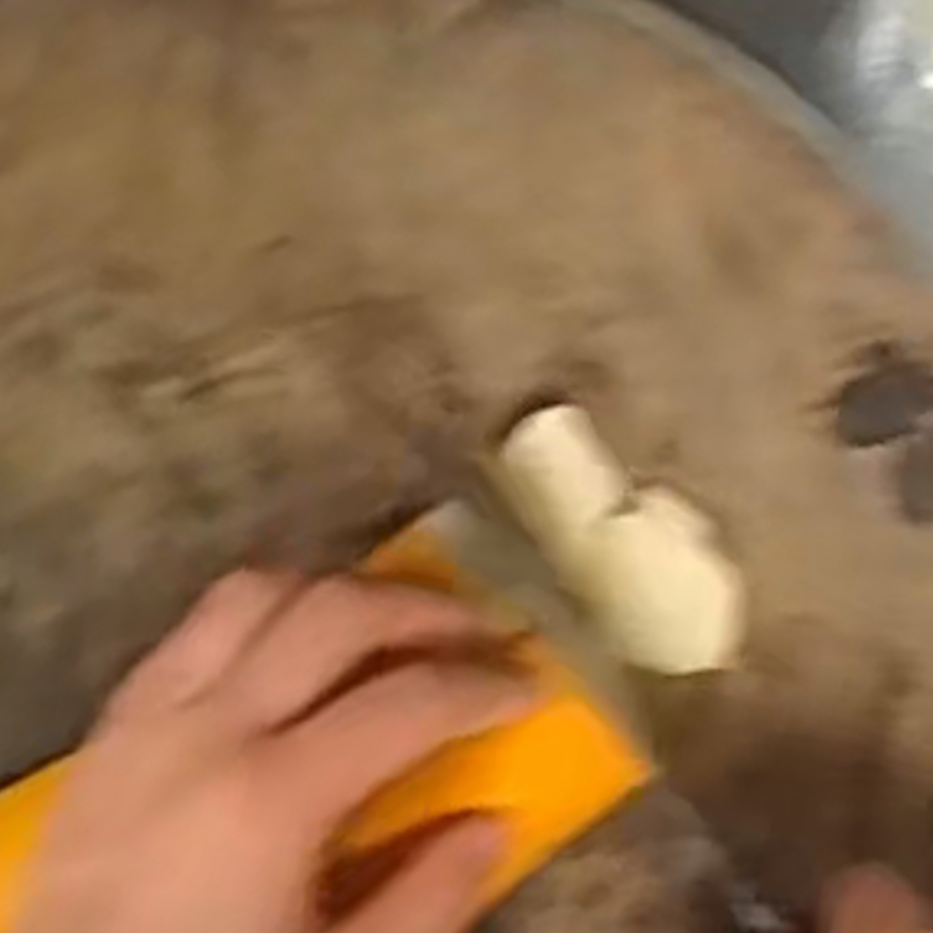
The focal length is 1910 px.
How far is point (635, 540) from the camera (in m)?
0.53
